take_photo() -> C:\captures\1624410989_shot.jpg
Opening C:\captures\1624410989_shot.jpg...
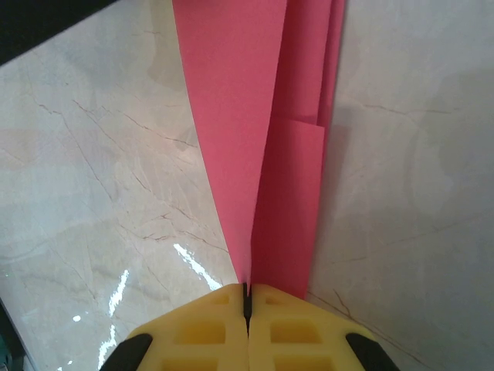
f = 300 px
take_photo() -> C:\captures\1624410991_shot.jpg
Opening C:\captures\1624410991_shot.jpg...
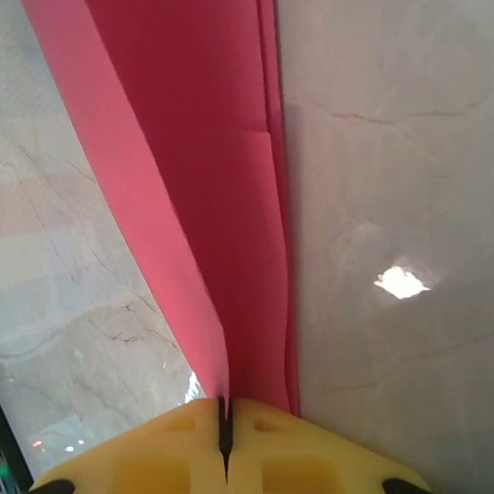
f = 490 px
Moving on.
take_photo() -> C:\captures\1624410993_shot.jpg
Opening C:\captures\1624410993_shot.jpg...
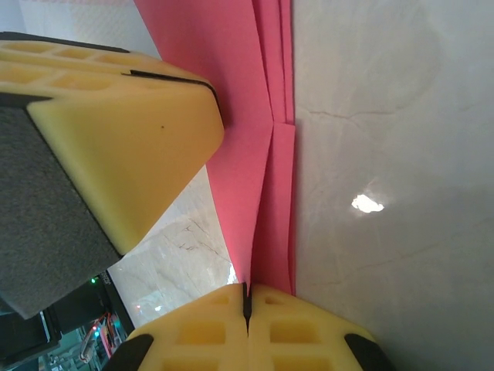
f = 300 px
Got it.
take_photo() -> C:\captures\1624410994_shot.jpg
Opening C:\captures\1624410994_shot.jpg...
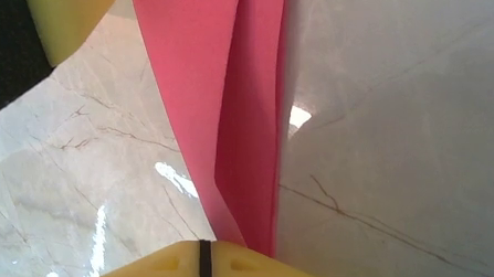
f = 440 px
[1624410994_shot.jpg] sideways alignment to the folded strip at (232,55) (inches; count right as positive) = +0.2
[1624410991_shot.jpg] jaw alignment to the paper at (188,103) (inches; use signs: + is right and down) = [-0.3, -2.3]
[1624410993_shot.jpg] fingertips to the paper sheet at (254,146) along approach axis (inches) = 0.2
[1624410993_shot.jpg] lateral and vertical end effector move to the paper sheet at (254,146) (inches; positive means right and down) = [+0.1, -1.9]
